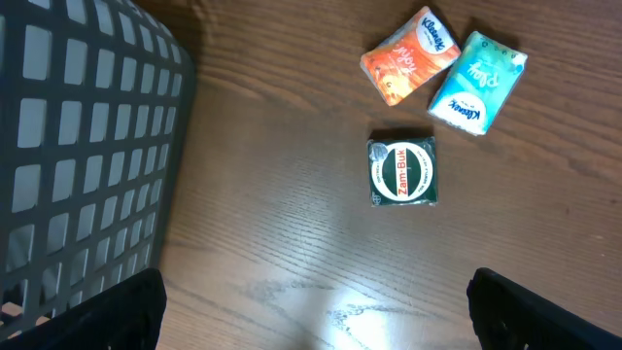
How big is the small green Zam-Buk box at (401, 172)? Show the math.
True size ≈ 6.0 cm
Opposite edges: (369, 174), (435, 170)
Size in pixels = √((435 − 369)² + (174 − 170)²) = 66 px
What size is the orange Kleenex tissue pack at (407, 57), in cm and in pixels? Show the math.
True size ≈ 7.5 cm
Opposite edges: (374, 83), (446, 29)
Size in pixels = √((446 − 374)² + (83 − 29)²) = 90 px
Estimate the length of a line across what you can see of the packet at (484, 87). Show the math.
True size ≈ 5.1 cm
Opposite edges: (452, 69), (505, 100)
Size in pixels = √((505 − 452)² + (100 − 69)²) = 61 px
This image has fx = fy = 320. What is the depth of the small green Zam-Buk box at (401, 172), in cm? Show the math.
Distance = focal length × true size / size in pixels = 320 × 6.0 / 66 = 29.1 cm
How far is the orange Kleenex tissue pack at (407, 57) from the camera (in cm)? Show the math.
Distance = focal length × true size / size in pixels = 320 × 7.5 / 90 = 26.7 cm
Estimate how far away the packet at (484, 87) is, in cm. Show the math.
Distance = focal length × true size / size in pixels = 320 × 5.1 / 61 = 26.8 cm
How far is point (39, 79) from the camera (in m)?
0.16
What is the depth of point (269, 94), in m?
0.33
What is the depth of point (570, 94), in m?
0.28
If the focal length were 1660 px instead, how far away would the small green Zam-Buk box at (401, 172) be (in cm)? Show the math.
Distance = focal length × true size / size in pixels = 1660 × 6.0 / 66 = 150.9 cm
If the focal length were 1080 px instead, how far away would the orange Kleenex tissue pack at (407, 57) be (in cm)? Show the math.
Distance = focal length × true size / size in pixels = 1080 × 7.5 / 90 = 90.0 cm
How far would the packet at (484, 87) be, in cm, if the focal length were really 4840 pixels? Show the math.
Distance = focal length × true size / size in pixels = 4840 × 5.1 / 61 = 404.7 cm
